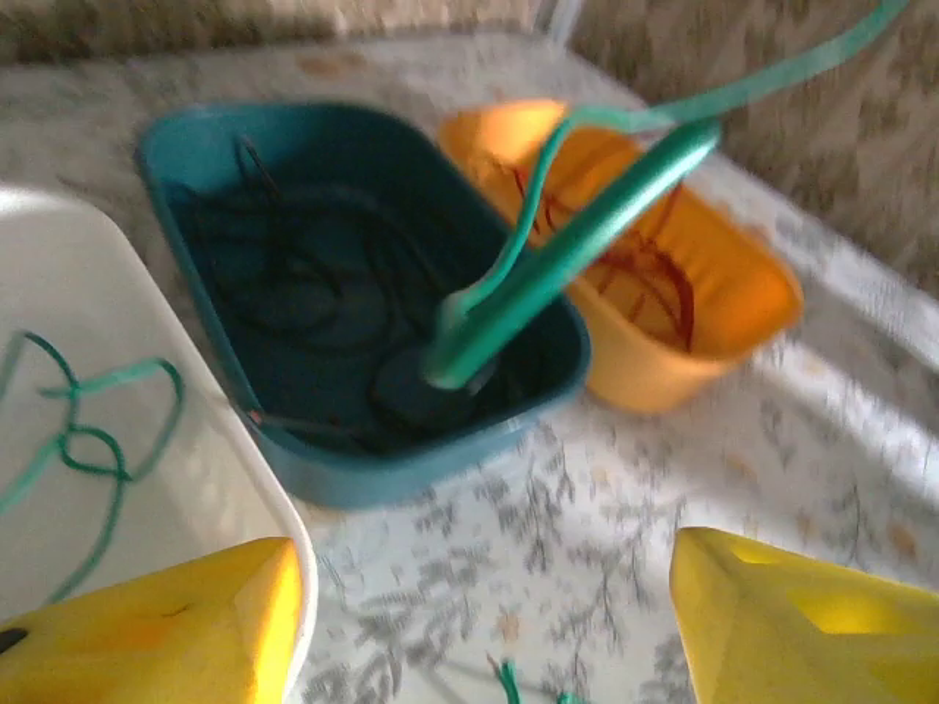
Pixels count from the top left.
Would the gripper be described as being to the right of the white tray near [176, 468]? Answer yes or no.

Yes

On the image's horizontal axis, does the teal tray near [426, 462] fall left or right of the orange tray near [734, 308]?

Left

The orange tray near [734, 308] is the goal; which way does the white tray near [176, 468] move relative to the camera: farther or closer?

Farther

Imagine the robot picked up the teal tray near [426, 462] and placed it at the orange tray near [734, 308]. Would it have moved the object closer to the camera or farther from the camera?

Farther

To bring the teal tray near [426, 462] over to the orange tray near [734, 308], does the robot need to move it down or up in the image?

Up

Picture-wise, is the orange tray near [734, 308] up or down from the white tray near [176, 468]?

Up

